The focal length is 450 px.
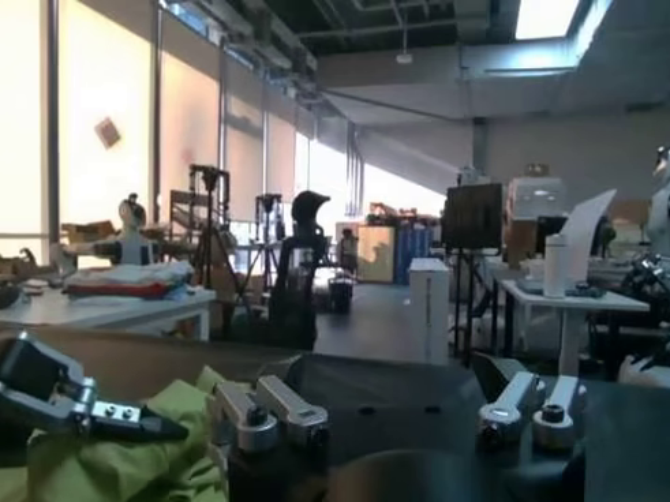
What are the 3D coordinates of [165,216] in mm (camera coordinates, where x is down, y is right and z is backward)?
(-397, -1937, -5328)

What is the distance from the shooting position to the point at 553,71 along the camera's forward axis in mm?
5845

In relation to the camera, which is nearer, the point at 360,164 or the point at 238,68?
the point at 238,68

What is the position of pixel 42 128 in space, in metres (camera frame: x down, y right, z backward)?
(-1.028, -2.457, -3.974)

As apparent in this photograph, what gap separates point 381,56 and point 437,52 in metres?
0.836

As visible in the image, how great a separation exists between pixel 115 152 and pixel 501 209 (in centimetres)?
400.2

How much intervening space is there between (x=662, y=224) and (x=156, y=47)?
5.060 meters

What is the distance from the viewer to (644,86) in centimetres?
613.7

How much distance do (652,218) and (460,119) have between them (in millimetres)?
5391

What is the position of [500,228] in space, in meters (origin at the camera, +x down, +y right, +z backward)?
(-0.109, 0.800, -2.127)

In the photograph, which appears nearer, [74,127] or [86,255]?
[86,255]

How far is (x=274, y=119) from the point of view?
7.144 m

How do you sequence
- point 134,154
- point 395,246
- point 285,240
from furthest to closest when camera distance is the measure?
point 395,246
point 134,154
point 285,240

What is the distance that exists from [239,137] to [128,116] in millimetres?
1777

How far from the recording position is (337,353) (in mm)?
3533

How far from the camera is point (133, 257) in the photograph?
10.100ft

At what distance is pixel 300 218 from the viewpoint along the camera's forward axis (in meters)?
2.166

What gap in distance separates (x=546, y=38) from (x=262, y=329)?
5.785 m

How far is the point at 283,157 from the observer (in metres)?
7.389

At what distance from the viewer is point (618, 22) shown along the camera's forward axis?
4535mm

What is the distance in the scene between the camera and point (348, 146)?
757.2 cm

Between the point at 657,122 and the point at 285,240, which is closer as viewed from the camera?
the point at 285,240

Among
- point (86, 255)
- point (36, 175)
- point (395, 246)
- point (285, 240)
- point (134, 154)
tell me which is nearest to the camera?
point (285, 240)
